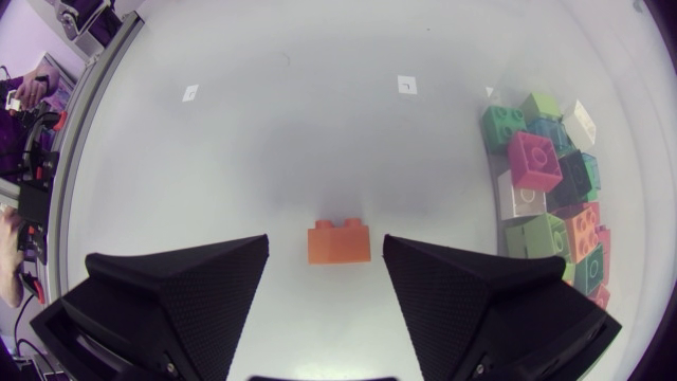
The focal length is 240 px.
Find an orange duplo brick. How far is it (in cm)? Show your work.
Location: (339, 242)
Edge pixels: (308, 243), (368, 239)
Span in pixels = √((368 − 308)² + (243 − 239)²) = 60 px
Physical span ≈ 3.0 cm
Distance = focal length × physical span / span in pixels = 240 × 3.0 / 60 = 12.0 cm
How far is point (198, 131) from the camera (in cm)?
18.2
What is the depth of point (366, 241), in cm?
11.6
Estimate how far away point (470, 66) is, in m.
0.177
